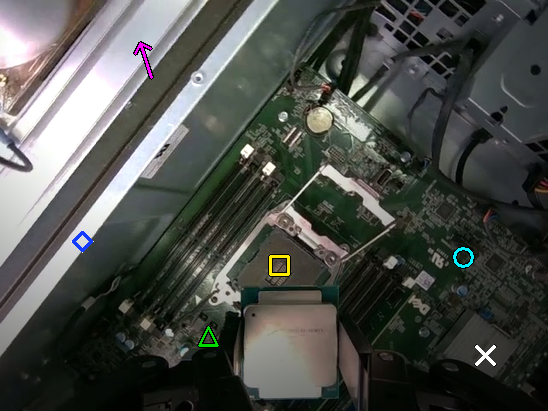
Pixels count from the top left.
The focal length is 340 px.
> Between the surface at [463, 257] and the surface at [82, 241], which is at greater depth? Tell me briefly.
The surface at [463, 257] is more distant.
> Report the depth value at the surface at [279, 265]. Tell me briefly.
Approximately 10.5 in.
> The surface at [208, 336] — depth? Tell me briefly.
Approximately 10.4 in.
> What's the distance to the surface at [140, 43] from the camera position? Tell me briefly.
I'd estimate 11.1 in.
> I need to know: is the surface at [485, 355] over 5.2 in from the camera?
Yes
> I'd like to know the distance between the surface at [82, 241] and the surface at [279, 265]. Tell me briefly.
The distance is about 6.6 in.
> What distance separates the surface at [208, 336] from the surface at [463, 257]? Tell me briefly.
approx 8.4 in
